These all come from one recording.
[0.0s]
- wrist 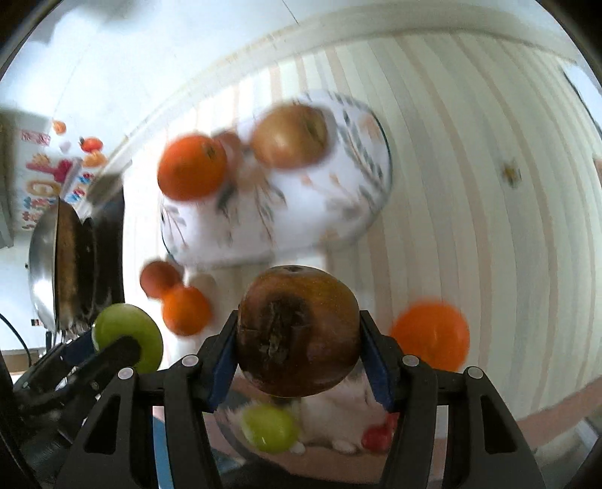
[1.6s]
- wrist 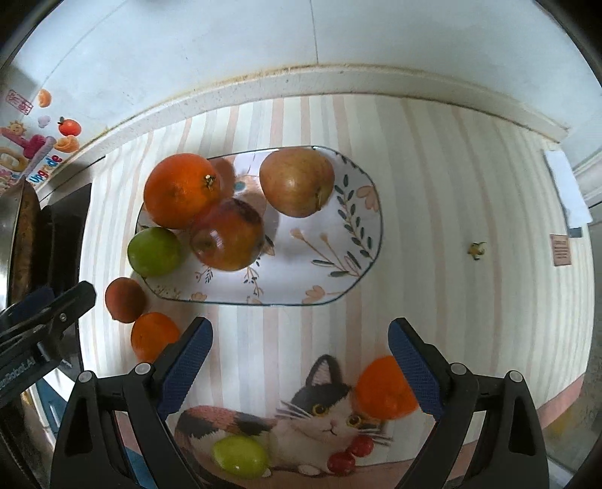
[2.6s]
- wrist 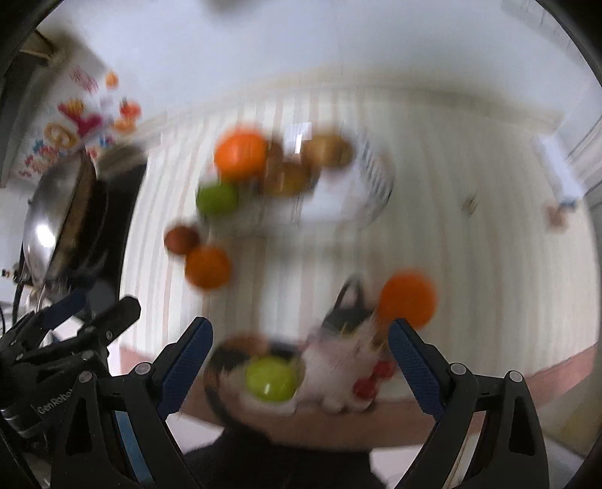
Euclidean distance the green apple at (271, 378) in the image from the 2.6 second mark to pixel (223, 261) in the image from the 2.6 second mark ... 15.3 cm
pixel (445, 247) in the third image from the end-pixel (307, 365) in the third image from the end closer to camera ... pixel (307, 365) in the third image from the end
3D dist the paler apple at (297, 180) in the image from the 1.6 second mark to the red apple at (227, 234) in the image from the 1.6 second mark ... 7.0 cm
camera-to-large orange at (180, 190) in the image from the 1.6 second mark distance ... 18.1 cm
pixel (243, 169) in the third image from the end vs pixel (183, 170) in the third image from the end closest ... pixel (183, 170) in the third image from the end
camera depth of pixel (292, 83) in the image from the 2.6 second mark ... 32.6 cm
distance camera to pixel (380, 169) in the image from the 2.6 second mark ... 27.0 cm
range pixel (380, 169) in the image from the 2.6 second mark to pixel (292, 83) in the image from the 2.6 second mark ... 23.1 cm
